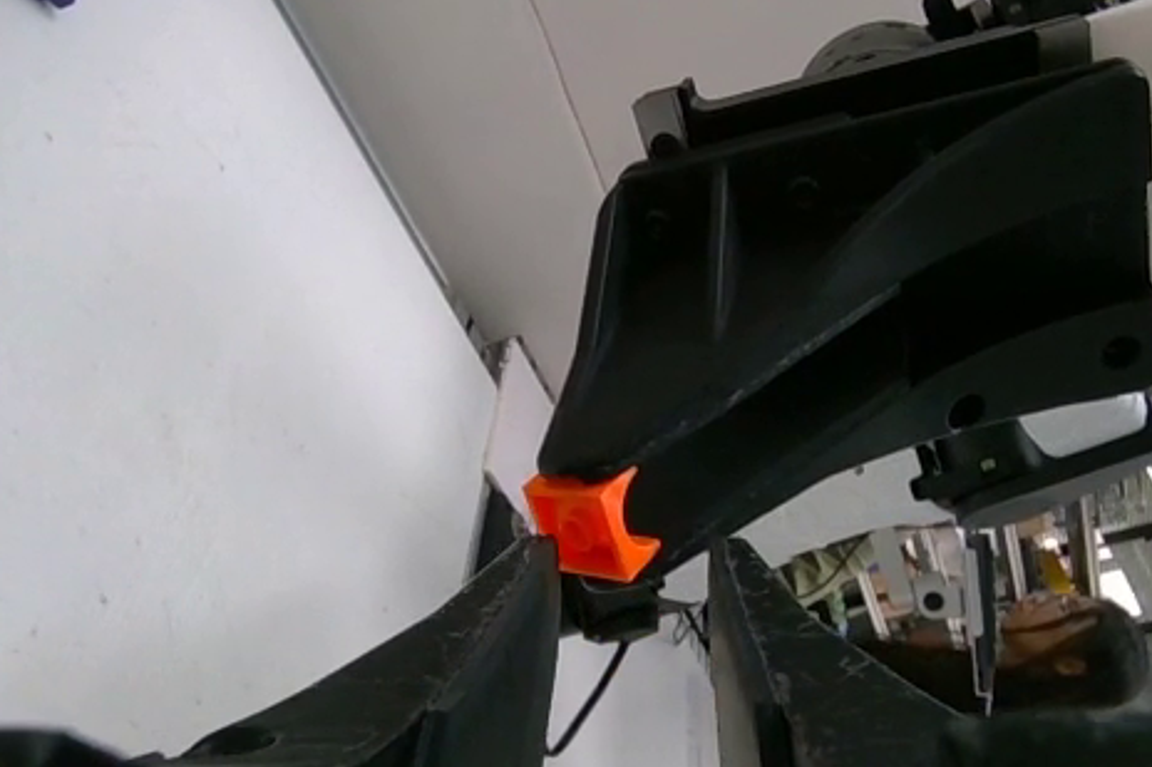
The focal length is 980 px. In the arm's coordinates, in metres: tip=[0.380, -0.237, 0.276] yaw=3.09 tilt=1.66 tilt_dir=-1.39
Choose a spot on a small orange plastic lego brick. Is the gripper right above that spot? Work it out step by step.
Small orange plastic lego brick: pixel (577, 515)
Spot straight below the gripper: (626, 554)
Gap right in the image ≈ -0.009 m
Gap up in the image ≈ 0.001 m
Image right, in the arm's axes = (cos(yaw), sin(yaw)) = (cos(3.09), sin(3.09)) = (-0.999, 0.052)
Image up, in the arm's axes = (-sin(yaw), cos(yaw)) = (-0.052, -0.999)
Move = gap right * image right + gap up * image up = -0.009 * (-0.999, 0.052) + 0.001 * (-0.052, -0.999) = (0.009, -0.001) m
New position = tip + move = (0.380, -0.237) + (0.009, -0.001) = (0.389, -0.238) m
Distance to move = sqrt(0.009^2 + (-0.001)^2) = 0.009 m
Lined up (within 0.02 m)? 0.009 < 0.02, so yes
